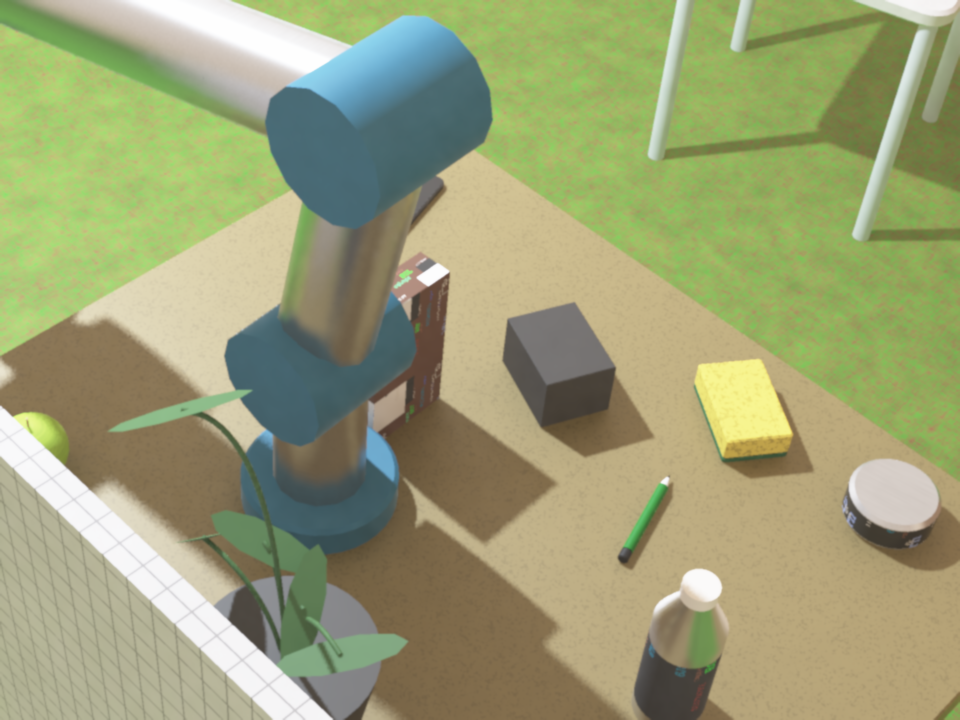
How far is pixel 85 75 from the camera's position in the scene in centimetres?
295.7

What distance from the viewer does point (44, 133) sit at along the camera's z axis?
284.0cm

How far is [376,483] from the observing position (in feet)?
4.89

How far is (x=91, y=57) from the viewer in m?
1.30

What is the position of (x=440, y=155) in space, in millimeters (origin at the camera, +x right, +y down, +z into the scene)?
(-27, -140, 1147)

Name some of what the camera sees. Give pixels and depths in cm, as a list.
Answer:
- bottle (681, 651): 129.2 cm
- pen (643, 521): 151.7 cm

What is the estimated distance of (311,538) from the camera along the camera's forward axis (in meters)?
1.46

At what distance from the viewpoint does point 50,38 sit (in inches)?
51.98

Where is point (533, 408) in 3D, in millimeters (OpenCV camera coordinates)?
(51, 46, 1604)

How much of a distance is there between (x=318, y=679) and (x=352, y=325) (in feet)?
0.88

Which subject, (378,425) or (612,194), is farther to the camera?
(612,194)

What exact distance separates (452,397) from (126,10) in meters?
0.53

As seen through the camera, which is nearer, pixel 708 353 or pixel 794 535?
pixel 794 535

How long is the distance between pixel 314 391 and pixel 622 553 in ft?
1.12

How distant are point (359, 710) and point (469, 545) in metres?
0.29

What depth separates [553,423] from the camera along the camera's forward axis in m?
1.60

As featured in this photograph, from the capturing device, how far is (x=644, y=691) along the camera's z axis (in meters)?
1.36
